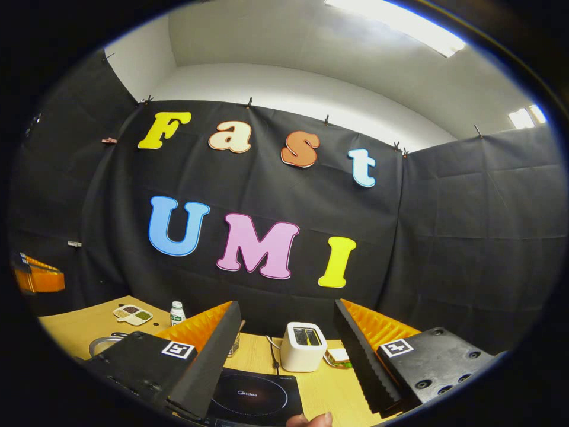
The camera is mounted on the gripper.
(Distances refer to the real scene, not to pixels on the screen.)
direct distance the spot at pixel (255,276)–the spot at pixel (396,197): 42 in.
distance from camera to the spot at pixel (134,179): 33 in.
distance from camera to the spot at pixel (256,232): 38 in.
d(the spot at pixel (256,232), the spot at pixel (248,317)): 20 in.
